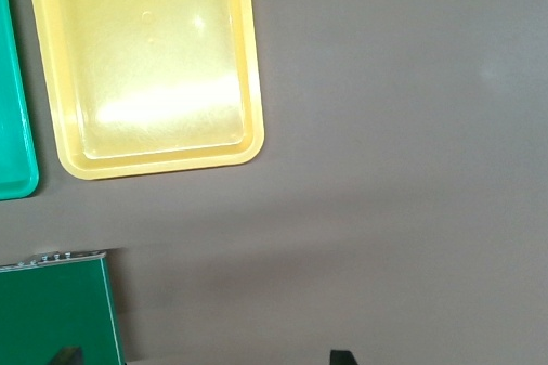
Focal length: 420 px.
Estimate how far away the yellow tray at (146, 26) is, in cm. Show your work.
True size ≈ 26.2 cm
Edges: (43, 64), (253, 43)
Size in pixels = √((253 - 43)² + (64 - 43)²) = 211 px
Distance from the camera = focal length · true size / size in pixels = 420 · 26.2 / 211 = 52.2 cm
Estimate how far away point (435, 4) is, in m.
0.539
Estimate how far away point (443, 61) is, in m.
0.550
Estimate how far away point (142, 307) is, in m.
0.592
